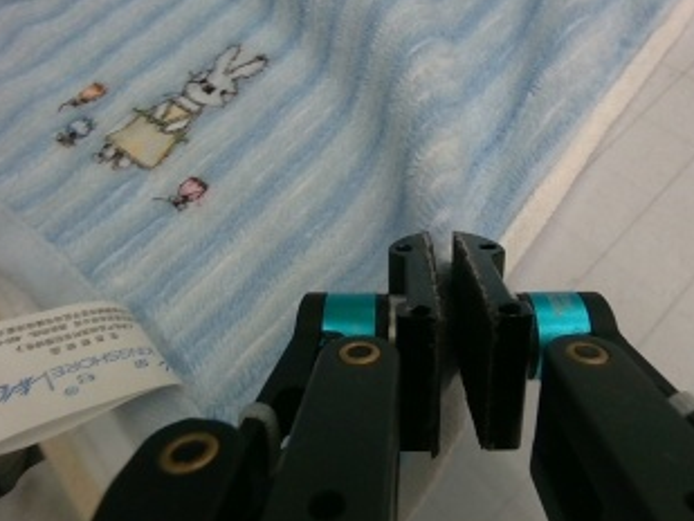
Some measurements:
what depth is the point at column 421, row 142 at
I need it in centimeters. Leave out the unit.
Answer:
11.4
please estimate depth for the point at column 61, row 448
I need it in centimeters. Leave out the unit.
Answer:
11.5
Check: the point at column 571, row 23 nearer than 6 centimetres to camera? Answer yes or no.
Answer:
No.
